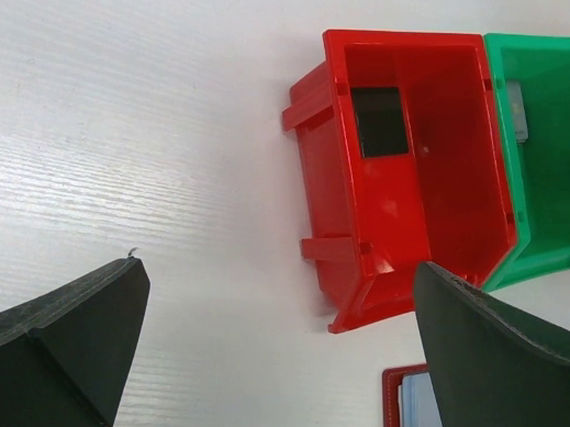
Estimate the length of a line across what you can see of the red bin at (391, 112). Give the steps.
Real size ≈ 12.8 cm
Opposite edges: (306, 186), (501, 153)
Size in the image = sqrt((501 - 306)^2 + (186 - 153)^2) = 198 px
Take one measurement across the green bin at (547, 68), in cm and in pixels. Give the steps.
Real size ≈ 17.8 cm
Opposite edges: (556, 37), (556, 270)
Size in the image = 270 - 37 = 233 px
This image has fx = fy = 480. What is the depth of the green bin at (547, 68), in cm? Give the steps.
Depth = focal length * real size / size in the image = 480 * 17.8 / 233 = 36.7 cm
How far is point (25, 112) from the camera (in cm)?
26.6
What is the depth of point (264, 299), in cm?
31.5
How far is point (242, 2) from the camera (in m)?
0.325
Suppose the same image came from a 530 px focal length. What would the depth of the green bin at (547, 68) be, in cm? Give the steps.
Depth = focal length * real size / size in the image = 530 * 17.8 / 233 = 40.5 cm
